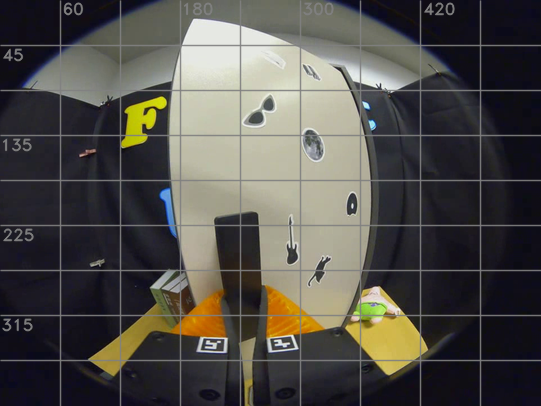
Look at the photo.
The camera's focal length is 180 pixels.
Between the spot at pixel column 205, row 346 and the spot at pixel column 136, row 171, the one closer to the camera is the spot at pixel column 205, row 346.
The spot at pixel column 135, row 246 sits 607 mm from the camera.
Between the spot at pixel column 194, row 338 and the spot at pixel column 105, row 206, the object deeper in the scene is the spot at pixel column 105, row 206.
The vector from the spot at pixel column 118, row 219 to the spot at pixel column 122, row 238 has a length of 97 mm.
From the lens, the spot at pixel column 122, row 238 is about 596 mm away.
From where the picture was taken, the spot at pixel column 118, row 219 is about 586 mm away.
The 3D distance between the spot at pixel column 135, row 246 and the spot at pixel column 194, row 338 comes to 775 mm.
